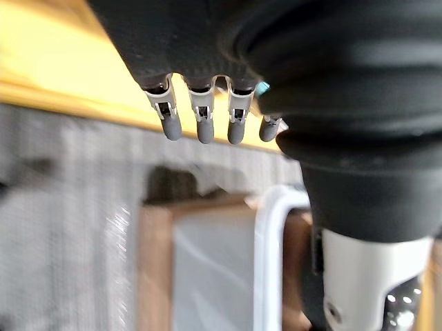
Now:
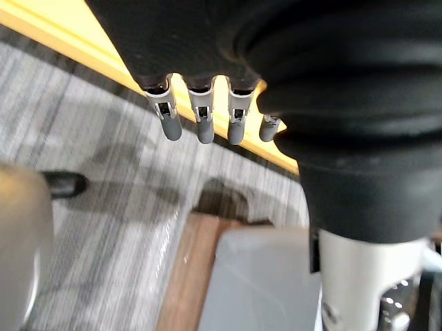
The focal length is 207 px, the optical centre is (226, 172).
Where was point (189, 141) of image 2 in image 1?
[116, 131]
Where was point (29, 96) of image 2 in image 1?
out of view
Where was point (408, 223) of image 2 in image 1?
on the gripper
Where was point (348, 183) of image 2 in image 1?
on the gripper
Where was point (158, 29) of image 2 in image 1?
on the gripper
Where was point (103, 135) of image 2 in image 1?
[7, 152]
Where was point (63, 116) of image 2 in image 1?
out of view
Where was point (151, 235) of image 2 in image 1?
[104, 238]
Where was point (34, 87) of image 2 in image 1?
out of view
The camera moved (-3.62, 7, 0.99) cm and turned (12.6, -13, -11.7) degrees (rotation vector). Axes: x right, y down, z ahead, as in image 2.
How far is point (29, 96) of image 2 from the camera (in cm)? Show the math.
Match in image 1: out of view, so can't triangulate
Estimated depth ≈ 42.7 cm
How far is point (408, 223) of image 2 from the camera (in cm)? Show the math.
Match in image 1: it moves with the camera, so can't triangulate
Estimated depth ≈ 4.4 cm
